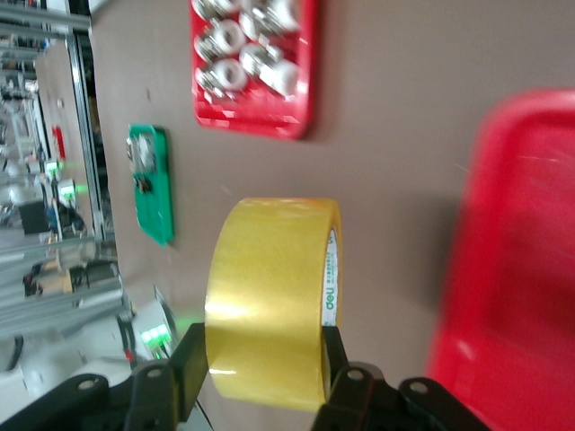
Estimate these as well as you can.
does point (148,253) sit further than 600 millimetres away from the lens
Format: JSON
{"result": true}
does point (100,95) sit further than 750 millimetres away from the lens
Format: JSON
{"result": true}
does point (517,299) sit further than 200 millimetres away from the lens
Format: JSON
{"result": true}
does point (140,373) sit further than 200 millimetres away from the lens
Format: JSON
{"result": false}
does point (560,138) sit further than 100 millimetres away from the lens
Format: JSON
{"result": true}
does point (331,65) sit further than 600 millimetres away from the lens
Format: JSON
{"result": false}
